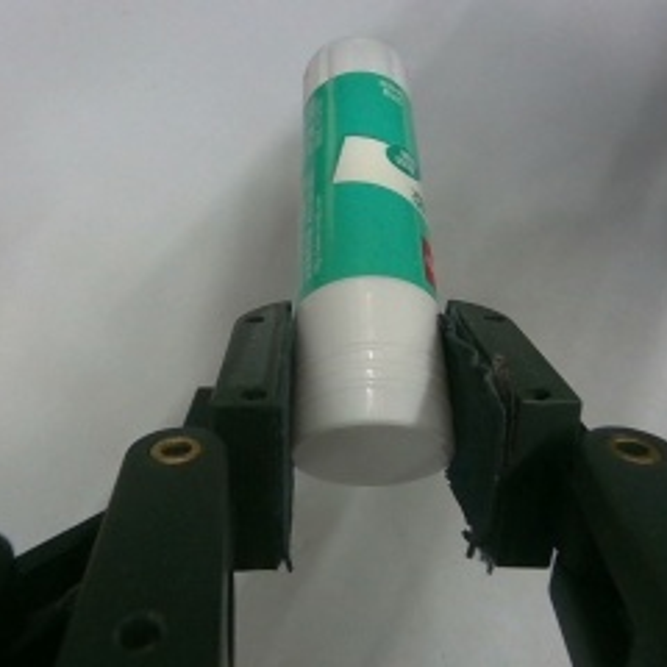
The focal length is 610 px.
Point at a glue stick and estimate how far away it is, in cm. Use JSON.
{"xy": [371, 376], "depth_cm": 7.9}
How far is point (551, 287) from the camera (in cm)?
17.8
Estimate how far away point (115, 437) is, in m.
0.154
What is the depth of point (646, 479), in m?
0.061
